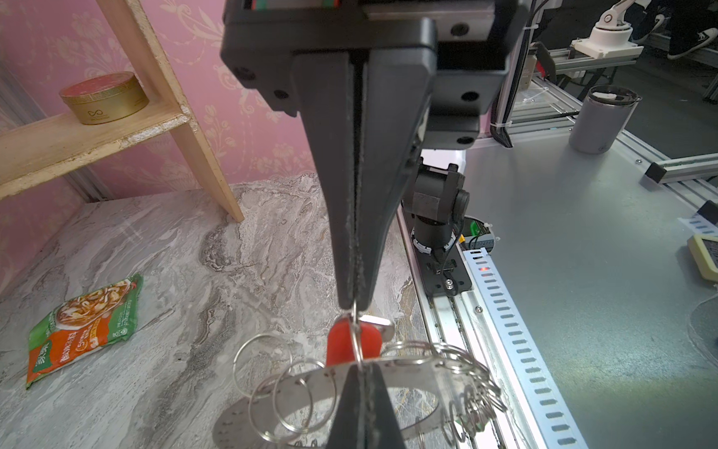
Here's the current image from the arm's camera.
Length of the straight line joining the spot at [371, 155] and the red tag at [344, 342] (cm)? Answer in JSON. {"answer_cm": 6.6}
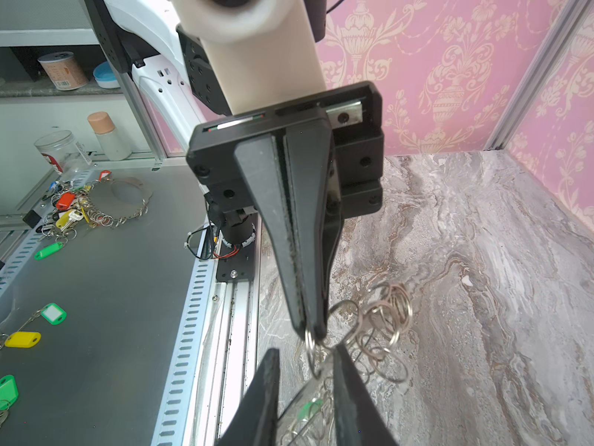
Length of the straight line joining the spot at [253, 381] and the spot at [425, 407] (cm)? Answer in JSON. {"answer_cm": 38.2}
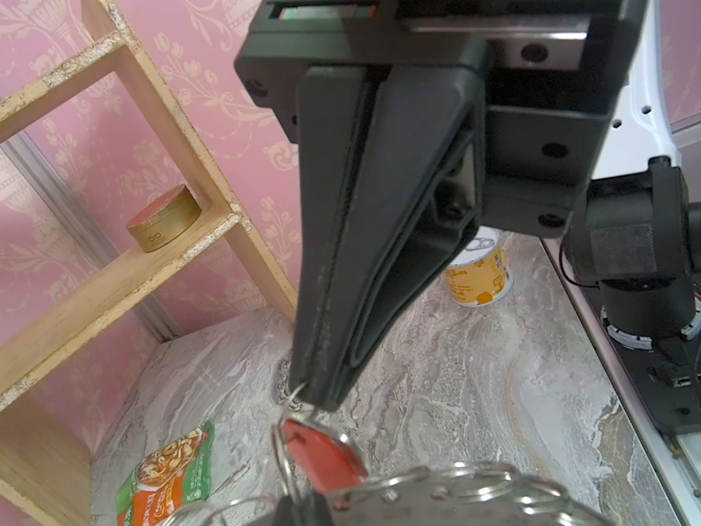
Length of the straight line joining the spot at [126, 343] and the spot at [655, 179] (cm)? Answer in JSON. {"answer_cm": 83.8}
